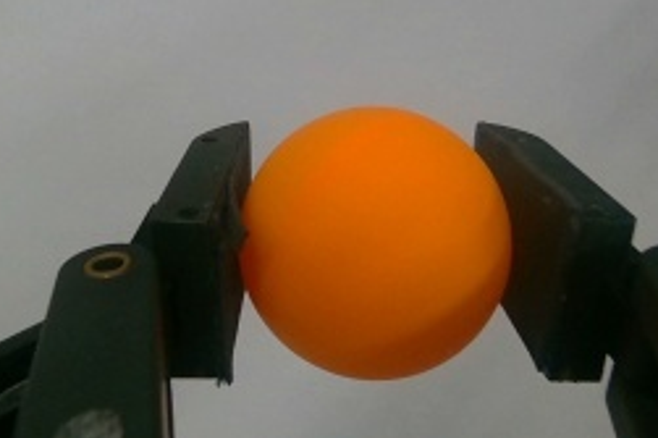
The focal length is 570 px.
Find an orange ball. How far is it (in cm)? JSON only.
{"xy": [378, 239], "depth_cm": 8.0}
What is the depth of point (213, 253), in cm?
7.6
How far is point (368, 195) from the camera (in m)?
0.083
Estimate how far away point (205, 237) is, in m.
0.075
